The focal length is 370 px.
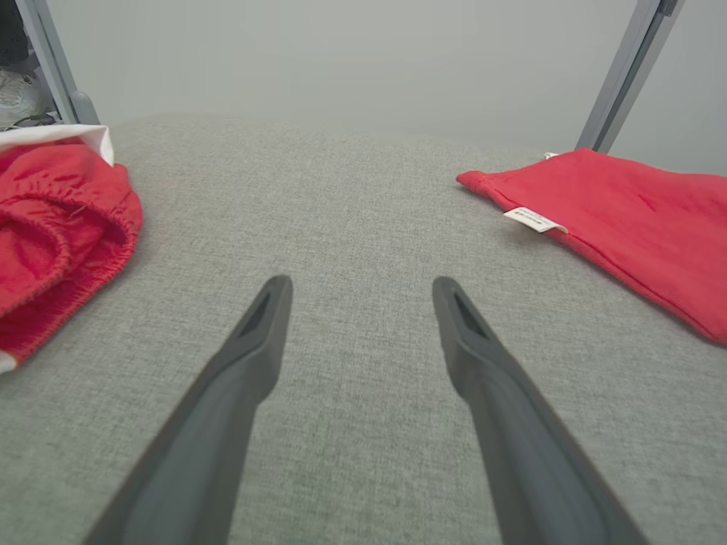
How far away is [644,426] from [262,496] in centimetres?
14.7

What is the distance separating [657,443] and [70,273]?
0.271 m

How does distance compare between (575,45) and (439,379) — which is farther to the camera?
(575,45)

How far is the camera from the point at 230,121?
0.369 metres

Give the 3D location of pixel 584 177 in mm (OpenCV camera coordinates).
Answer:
(159, -68, 258)

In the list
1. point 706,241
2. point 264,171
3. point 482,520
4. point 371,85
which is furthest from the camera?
point 371,85

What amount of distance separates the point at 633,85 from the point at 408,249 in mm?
600

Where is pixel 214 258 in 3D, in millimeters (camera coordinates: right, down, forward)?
(-81, -8, 204)

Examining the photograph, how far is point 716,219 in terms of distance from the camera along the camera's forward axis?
22.6 cm

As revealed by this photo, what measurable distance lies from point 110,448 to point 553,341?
0.185 meters

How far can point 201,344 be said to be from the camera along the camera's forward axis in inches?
6.50

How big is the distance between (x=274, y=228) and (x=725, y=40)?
2.341 feet

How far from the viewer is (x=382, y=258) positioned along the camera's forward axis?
20.7 centimetres

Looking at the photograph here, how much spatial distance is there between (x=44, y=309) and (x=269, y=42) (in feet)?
1.987

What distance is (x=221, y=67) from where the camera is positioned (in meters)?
0.659

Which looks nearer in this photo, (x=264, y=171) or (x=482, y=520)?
(x=482, y=520)

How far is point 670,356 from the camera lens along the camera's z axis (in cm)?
16.5

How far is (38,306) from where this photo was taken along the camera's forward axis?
0.164 m

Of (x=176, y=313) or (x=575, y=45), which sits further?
(x=575, y=45)

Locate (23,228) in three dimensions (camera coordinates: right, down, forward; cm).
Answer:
(-15.8, -2.1, 17.0)

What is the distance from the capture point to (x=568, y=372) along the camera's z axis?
6.26 inches

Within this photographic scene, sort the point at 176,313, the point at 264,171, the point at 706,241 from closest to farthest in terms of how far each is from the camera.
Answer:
the point at 176,313
the point at 706,241
the point at 264,171

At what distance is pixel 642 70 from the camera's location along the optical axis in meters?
0.539
